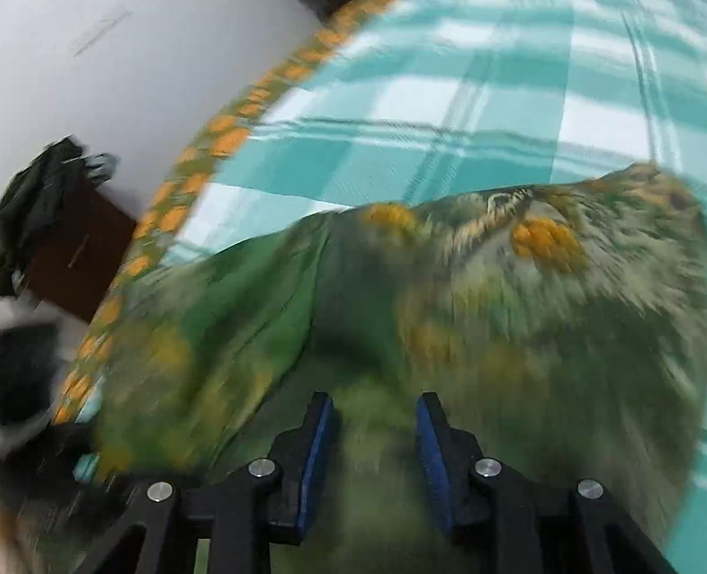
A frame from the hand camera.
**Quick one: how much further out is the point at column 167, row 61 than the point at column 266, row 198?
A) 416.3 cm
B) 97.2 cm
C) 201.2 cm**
B) 97.2 cm

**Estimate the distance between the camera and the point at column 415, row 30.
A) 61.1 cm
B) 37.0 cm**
B) 37.0 cm

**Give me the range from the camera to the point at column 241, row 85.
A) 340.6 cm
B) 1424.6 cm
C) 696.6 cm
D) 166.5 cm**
D) 166.5 cm

